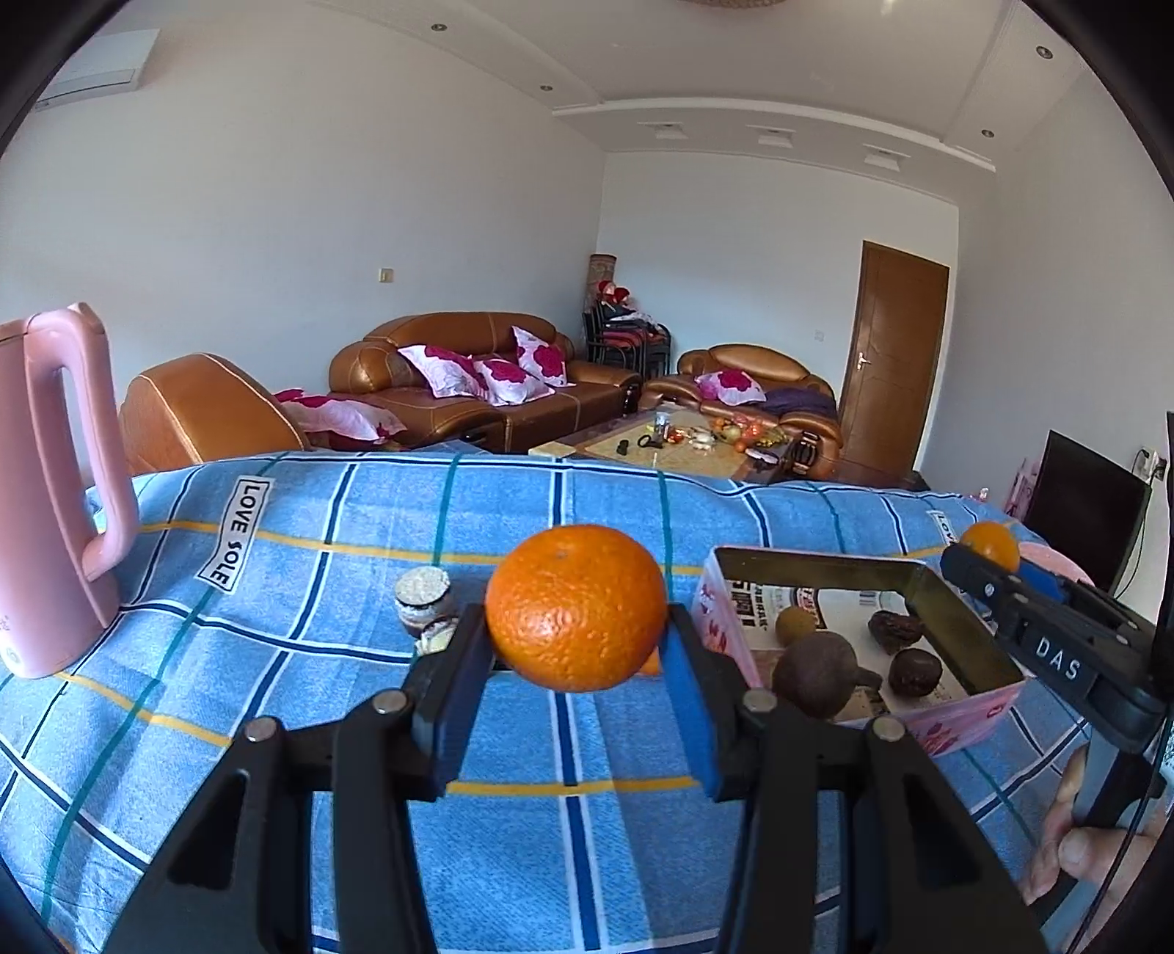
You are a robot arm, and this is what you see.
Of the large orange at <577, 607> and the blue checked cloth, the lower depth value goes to the large orange.
